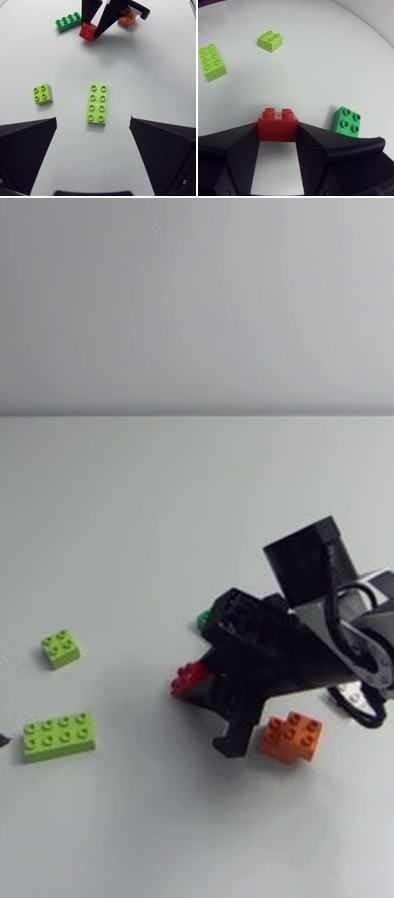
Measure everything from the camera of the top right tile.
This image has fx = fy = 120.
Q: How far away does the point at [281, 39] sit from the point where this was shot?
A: 19.4 centimeters
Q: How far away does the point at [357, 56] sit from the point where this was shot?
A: 25.0 centimeters
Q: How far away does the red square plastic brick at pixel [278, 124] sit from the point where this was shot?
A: 10.0 centimeters
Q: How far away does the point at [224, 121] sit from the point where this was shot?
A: 12.3 centimeters
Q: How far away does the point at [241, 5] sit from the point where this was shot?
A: 30.6 centimeters
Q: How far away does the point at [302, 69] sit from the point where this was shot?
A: 18.7 centimeters
